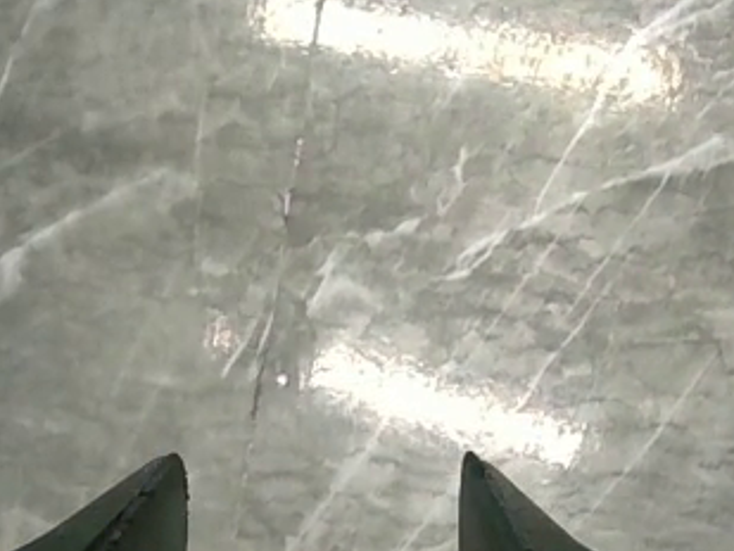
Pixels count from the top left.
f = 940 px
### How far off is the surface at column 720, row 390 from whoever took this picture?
9.5 inches

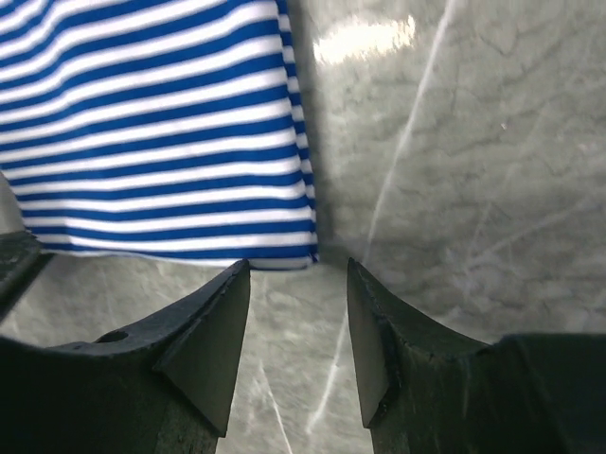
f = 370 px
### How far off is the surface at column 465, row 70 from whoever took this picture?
4.3 inches

